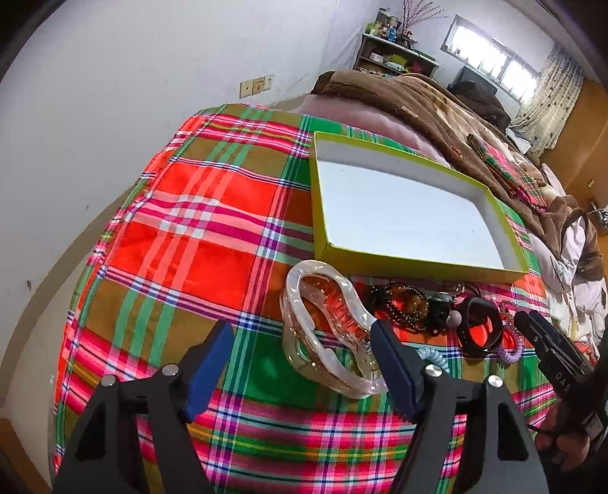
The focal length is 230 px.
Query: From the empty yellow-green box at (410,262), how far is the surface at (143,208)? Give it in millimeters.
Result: 220 mm
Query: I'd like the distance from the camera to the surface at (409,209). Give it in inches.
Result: 9.0 in
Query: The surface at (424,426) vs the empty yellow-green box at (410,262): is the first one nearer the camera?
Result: yes
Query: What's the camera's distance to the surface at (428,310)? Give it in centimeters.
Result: 16.2 cm
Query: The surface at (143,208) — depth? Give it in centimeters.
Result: 16.5 cm
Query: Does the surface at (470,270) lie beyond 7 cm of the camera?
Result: yes
